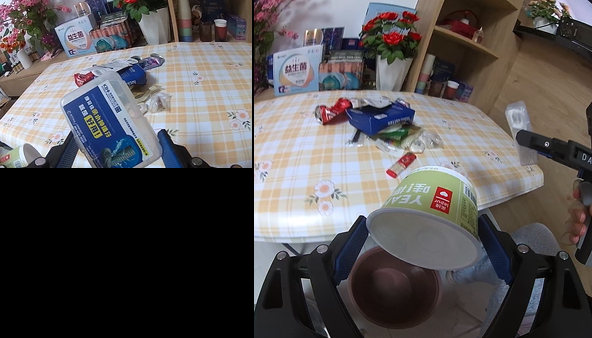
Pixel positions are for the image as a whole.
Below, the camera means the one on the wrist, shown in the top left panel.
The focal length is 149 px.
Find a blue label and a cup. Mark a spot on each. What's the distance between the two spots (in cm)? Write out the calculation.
Blue label: at (109, 126), depth ≈ 10.4 cm
Cup: at (15, 157), depth ≈ 14.9 cm
Offset across the image ≈ 14.3 cm
Depth offset = 14.9 − 10.4 = 4.5 cm
Distance = √(offset across the image² + depth offset²) = √(14.3² + 4.5²) = 15.0 cm
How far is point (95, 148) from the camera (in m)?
0.100
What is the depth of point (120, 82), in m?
0.112
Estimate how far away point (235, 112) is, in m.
0.271
